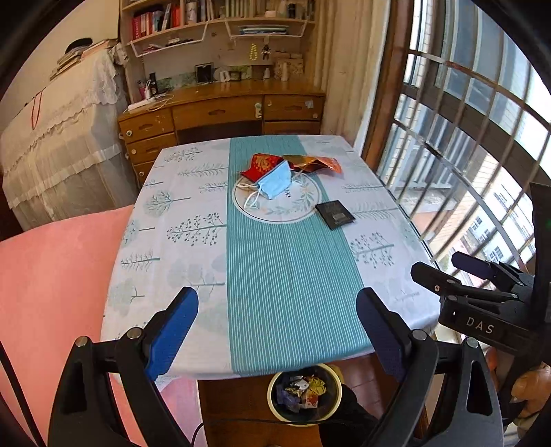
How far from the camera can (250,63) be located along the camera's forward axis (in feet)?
3.70

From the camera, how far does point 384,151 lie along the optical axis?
3.147 feet

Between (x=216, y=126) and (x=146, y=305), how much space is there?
1.02m

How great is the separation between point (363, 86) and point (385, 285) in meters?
0.79

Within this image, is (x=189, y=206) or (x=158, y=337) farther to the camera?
(x=189, y=206)

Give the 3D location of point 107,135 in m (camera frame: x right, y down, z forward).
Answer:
(-0.964, -0.558, 0.849)

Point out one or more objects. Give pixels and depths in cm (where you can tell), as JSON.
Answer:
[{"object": "red wrapper", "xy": [261, 164], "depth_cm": 49.7}, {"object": "pink bed", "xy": [51, 275]}, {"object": "blue face mask", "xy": [275, 179], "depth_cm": 45.5}, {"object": "tabletop", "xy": [193, 248], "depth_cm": 37.5}, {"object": "orange wrapper", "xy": [320, 163], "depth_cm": 50.0}]

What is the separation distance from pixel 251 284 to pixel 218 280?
0.06 m

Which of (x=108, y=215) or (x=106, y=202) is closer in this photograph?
(x=108, y=215)

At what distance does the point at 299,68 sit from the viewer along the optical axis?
3.666 ft

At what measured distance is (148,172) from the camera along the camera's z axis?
1124 mm

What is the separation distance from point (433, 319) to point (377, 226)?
23.5 centimetres

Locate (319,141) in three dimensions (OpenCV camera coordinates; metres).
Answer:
(0.152, -0.303, 0.659)

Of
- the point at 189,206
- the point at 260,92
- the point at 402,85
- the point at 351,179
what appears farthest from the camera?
the point at 260,92

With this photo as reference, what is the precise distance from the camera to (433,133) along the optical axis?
604mm

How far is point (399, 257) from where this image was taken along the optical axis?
371 millimetres

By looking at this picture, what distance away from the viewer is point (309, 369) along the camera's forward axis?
0.67 meters

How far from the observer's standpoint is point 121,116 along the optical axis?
82.9cm
